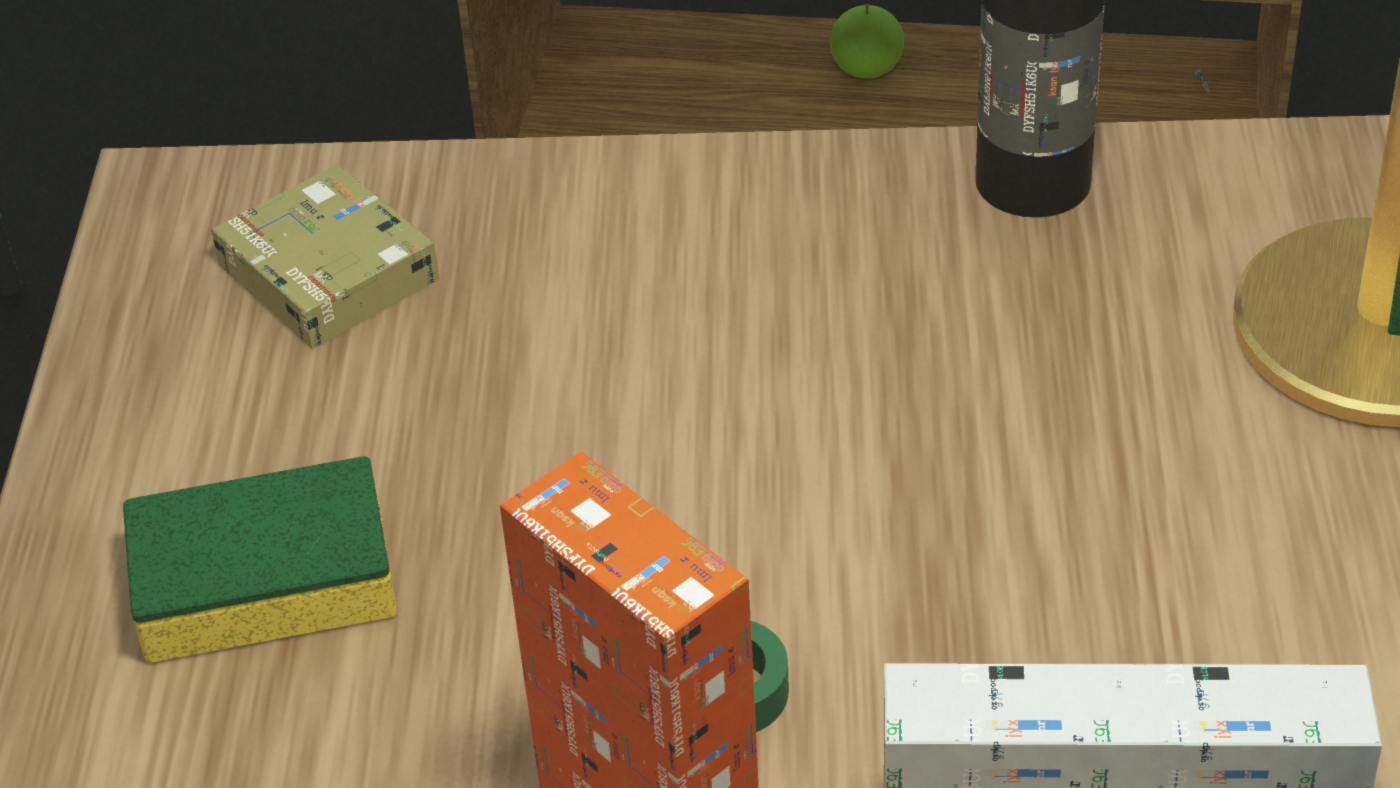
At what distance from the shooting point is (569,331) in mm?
1290

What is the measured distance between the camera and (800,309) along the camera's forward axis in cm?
129.5

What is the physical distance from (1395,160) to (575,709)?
1.520 feet

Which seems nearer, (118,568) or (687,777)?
(687,777)

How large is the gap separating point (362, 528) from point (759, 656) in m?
0.186

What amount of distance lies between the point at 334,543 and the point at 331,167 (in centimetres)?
27.7

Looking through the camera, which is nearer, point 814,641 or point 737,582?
point 737,582

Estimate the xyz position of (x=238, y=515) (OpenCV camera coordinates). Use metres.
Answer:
(-0.206, 0.054, 1.162)

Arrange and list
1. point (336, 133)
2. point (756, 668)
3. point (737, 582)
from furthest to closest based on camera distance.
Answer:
point (336, 133) > point (756, 668) > point (737, 582)

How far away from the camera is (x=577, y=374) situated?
126.8 centimetres

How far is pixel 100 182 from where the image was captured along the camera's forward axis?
4.570 feet

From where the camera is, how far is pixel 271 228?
1.318 m

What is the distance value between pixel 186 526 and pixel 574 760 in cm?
23.3

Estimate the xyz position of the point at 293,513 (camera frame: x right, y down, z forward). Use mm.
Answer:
(-181, 53, 1161)

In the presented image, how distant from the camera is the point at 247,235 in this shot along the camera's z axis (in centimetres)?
131.5

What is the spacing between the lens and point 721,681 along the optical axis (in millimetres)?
954

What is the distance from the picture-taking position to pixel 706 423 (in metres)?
1.239
